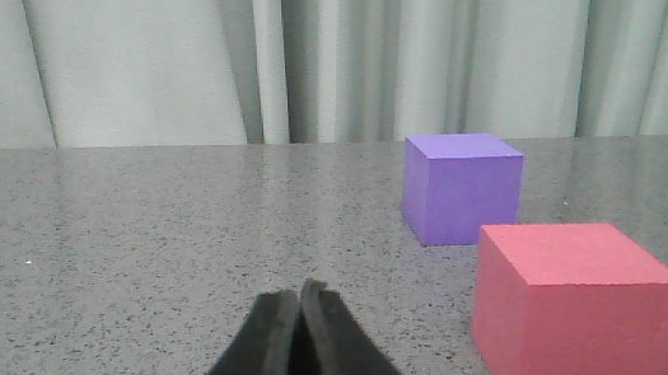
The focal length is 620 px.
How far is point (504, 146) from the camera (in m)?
0.411
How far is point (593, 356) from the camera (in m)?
0.241
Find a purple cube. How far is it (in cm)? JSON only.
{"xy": [463, 177], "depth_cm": 39.2}
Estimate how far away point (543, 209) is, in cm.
47.0
